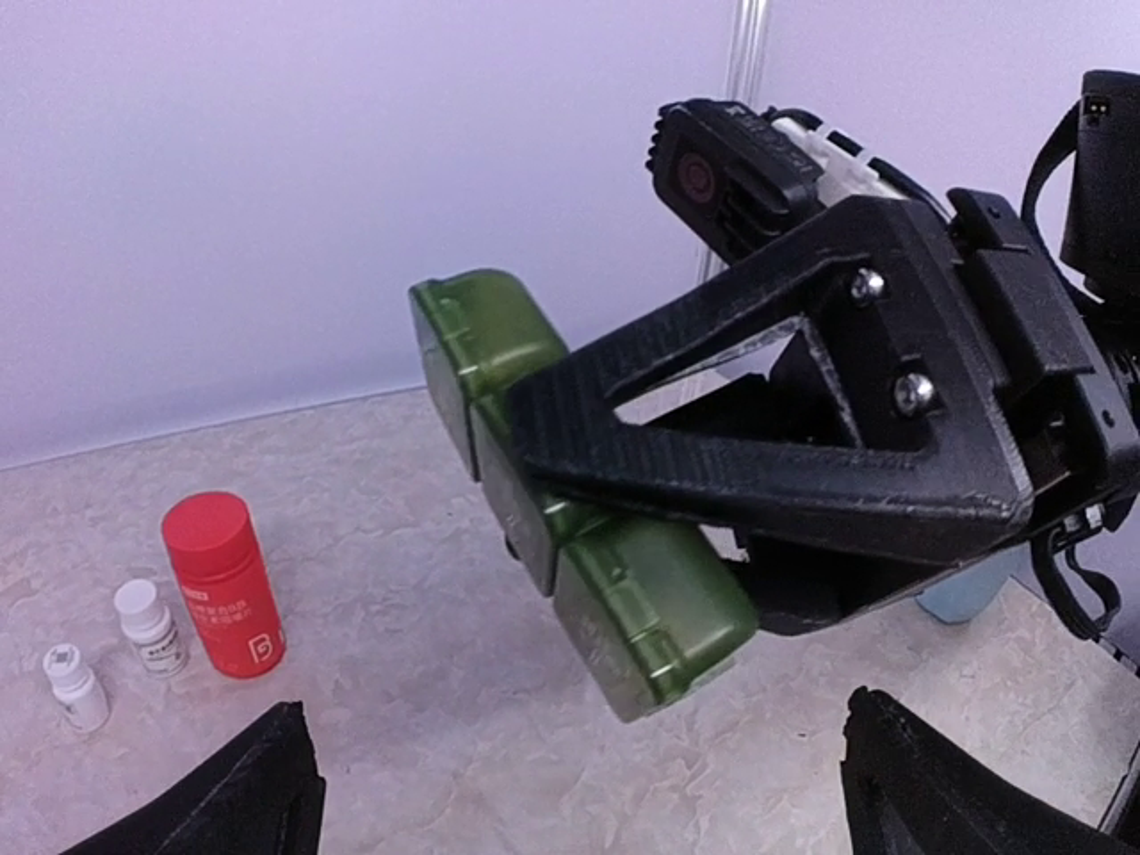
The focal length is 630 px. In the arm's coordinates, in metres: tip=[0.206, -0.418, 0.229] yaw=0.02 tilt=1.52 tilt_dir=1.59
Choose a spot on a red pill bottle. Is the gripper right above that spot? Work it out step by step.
Red pill bottle: pixel (207, 529)
Where the gripper would land: (579, 739)
Offset right in the image ≈ -0.179 m
Offset up in the image ≈ 0.170 m
Image right, in the arm's axes = (cos(yaw), sin(yaw)) = (cos(0.02), sin(0.02)) = (1.000, 0.020)
Image up, in the arm's axes = (-sin(yaw), cos(yaw)) = (-0.020, 1.000)
Move = offset right * image right + offset up * image up = -0.179 * (1.000, 0.020) + 0.170 * (-0.020, 1.000) = (-0.182, 0.166) m
Goal = tip + move = (0.206, -0.418) + (-0.182, 0.166) = (0.024, -0.252) m
Distance to move = sqrt((-0.182)^2 + 0.166^2) = 0.246 m
Lined up (within 0.02 m)? 0.246 >= 0.02, so no
